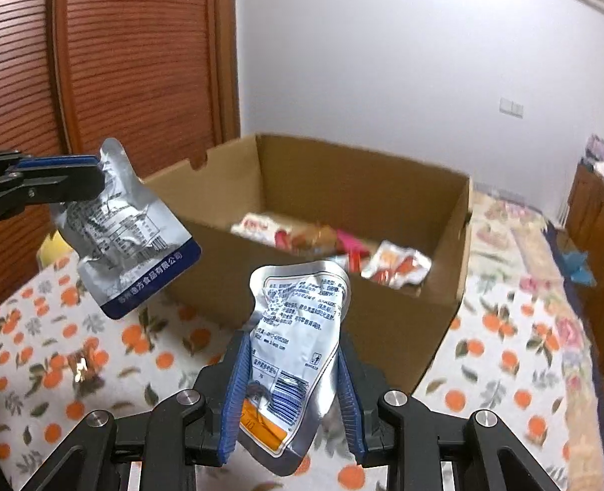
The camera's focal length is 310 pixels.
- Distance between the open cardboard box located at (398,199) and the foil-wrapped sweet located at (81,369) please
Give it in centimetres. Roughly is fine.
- Looks like 40 cm.
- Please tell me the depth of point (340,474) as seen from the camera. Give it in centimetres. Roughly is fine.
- Roughly 17 cm from the viewpoint.
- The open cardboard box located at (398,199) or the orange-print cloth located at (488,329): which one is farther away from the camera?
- My answer is the open cardboard box.
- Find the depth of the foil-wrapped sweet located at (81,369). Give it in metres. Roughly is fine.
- Its depth is about 0.22 m.
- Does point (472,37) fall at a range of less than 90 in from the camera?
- Yes.
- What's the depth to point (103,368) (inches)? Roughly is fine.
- Close to 9 in.
